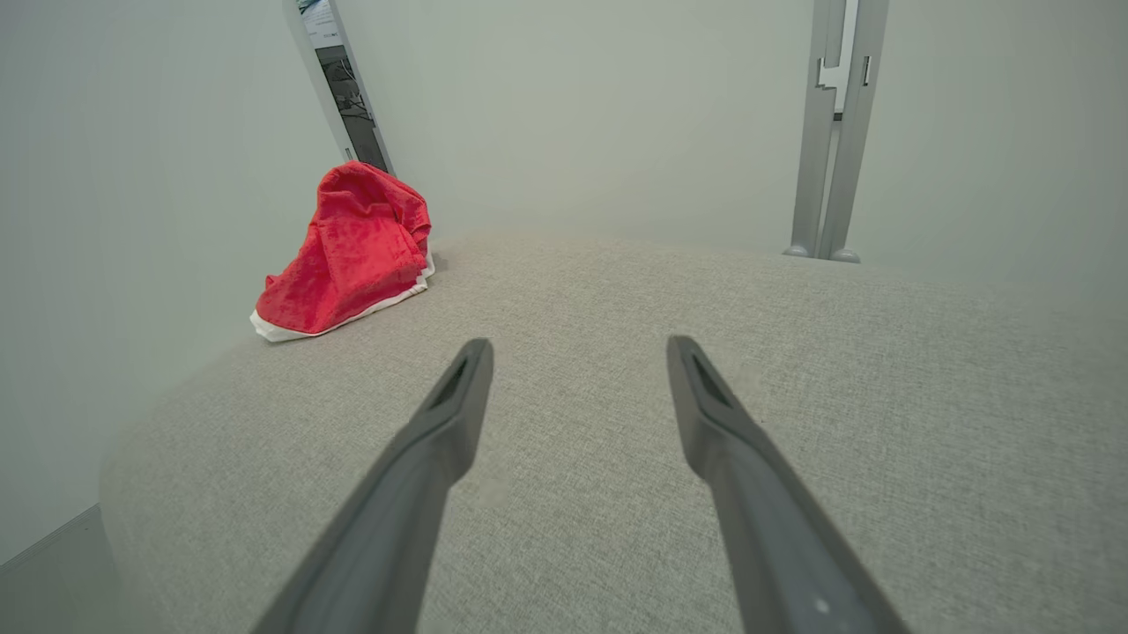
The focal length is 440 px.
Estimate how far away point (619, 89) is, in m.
0.720
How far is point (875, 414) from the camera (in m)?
0.226
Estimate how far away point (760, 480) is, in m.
0.071
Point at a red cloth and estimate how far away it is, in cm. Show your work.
Pixel: (358, 262)
Opposite edges: (311, 333), (398, 180)
Size in pixels = sqrt((398 - 311)^2 + (333 - 180)^2) = 176 px
Real size ≈ 18.2 cm
Depth = focal length * real size / size in pixels = 440 * 18.2 / 176 = 45.5 cm
